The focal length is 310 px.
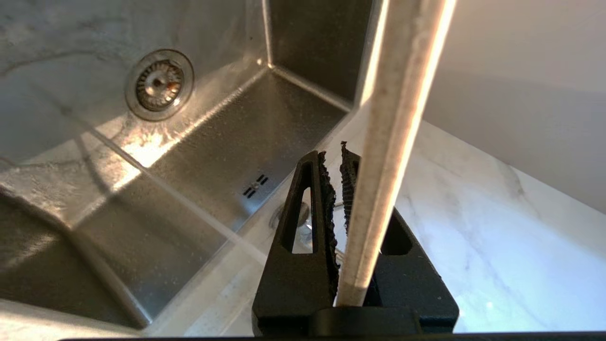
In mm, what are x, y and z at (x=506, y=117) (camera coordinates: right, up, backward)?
(404, 107, -598)

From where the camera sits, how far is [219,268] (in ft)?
1.474

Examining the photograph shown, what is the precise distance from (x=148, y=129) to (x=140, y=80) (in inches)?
3.24

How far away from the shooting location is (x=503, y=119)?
603mm

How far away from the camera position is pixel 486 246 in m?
0.562

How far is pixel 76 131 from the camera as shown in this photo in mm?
391

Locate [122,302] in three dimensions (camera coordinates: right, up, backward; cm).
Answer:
(-23.9, -17.4, -40.2)

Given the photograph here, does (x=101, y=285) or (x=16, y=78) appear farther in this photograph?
(x=101, y=285)

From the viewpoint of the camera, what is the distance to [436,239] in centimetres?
56.8

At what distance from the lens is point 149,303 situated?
0.407 m

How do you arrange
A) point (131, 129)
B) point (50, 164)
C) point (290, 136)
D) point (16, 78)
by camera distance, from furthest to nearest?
point (290, 136) > point (131, 129) > point (50, 164) > point (16, 78)

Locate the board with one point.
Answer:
(402,118)

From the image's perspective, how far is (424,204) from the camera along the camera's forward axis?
0.606 metres

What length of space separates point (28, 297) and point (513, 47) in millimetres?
808

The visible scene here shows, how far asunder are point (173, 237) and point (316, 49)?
0.398m

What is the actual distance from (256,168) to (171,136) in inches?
6.14

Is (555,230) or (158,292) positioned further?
(555,230)

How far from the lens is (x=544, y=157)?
1.962ft
